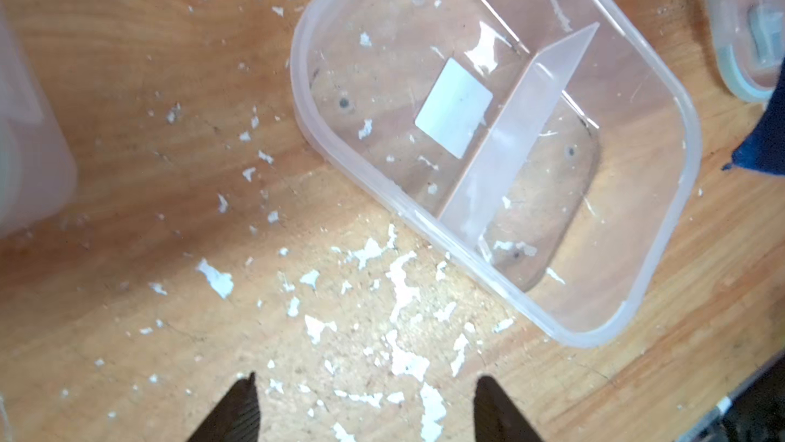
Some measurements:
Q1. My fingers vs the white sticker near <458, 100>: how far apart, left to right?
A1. right 5.7 centimeters

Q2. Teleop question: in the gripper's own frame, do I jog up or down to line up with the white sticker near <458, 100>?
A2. up

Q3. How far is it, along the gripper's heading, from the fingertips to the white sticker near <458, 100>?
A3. 15.0 centimeters

